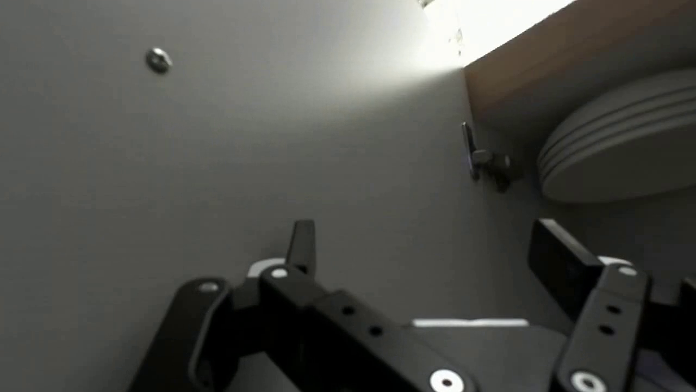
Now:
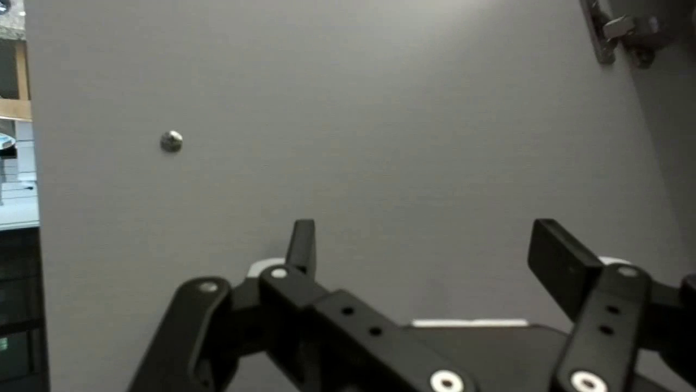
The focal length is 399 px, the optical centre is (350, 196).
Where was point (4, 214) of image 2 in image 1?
out of view
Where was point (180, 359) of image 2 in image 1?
on the gripper
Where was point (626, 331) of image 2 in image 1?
on the gripper
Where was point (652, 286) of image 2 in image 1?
on the gripper
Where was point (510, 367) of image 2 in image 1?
on the gripper
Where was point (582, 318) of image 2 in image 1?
on the gripper
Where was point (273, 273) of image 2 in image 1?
on the gripper
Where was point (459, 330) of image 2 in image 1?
on the gripper
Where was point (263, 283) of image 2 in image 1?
on the gripper
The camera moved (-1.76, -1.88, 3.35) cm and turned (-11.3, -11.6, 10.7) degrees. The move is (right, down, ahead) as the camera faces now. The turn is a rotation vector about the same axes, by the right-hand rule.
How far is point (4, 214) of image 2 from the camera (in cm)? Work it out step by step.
Match in image 1: out of view, so can't triangulate
Depth by eye ≈ 354.8 cm
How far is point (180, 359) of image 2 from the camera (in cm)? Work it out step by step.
Match in image 1: it moves with the camera, so can't triangulate
Depth by eye ≈ 8.3 cm
